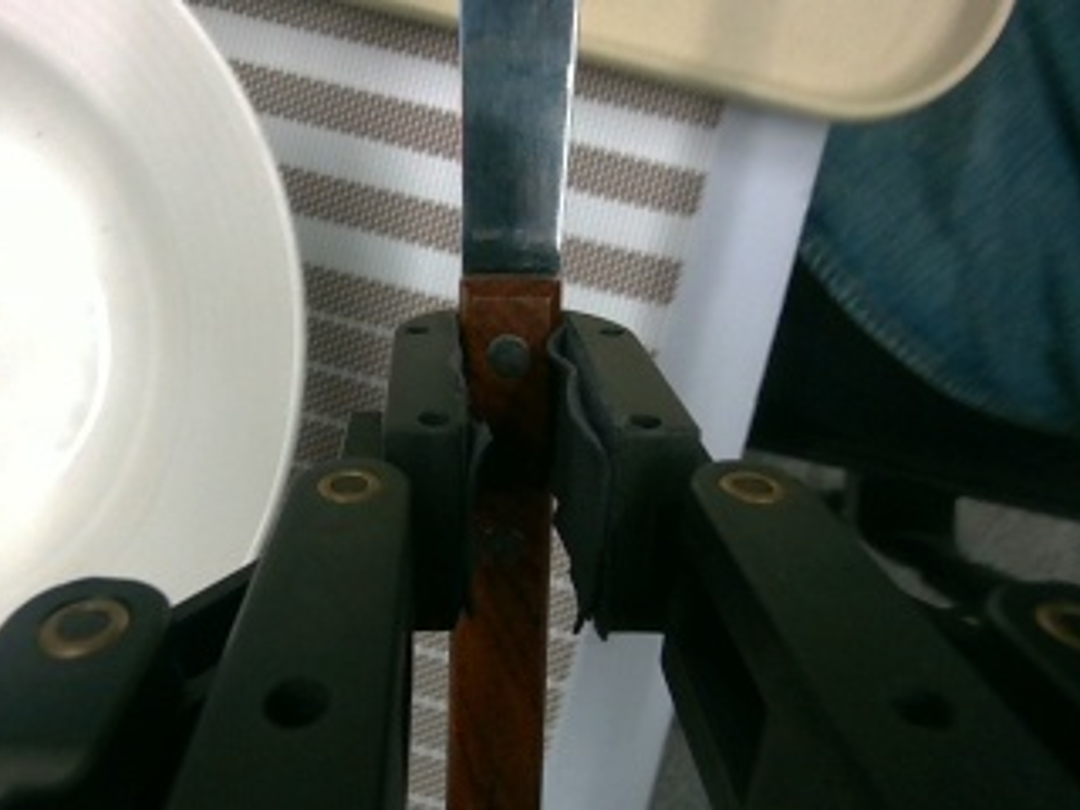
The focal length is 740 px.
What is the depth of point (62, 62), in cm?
15.8
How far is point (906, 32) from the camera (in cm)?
17.4
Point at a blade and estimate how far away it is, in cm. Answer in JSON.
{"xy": [497, 221], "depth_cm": 9.8}
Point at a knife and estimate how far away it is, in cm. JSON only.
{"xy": [487, 747], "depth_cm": 10.6}
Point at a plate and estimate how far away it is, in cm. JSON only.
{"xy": [21, 275], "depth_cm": 18.2}
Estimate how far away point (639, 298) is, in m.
0.182
